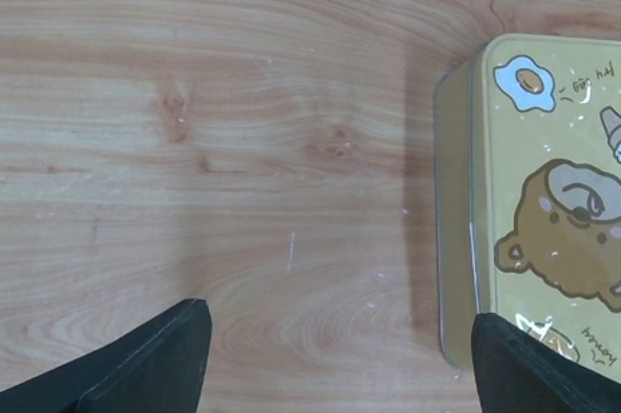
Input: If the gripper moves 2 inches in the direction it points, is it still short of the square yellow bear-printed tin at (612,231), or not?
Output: Yes
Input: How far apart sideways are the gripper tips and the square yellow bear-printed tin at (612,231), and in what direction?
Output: Right: 5.5 inches
